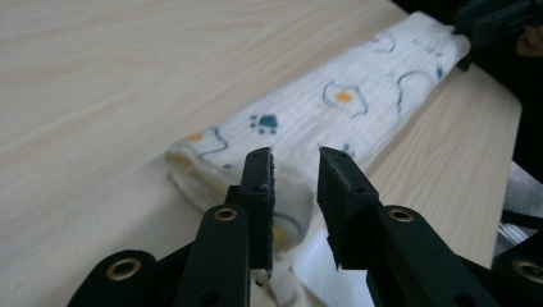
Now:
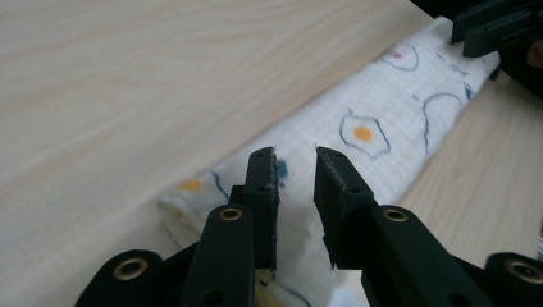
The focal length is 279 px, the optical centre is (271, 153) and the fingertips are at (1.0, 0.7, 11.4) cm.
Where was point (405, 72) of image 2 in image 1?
[382, 53]
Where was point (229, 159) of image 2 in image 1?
[228, 120]
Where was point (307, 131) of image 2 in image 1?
[294, 95]
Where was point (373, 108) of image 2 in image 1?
[353, 79]
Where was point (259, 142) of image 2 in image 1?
[252, 106]
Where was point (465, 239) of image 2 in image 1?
[436, 204]
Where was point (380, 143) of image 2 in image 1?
[359, 106]
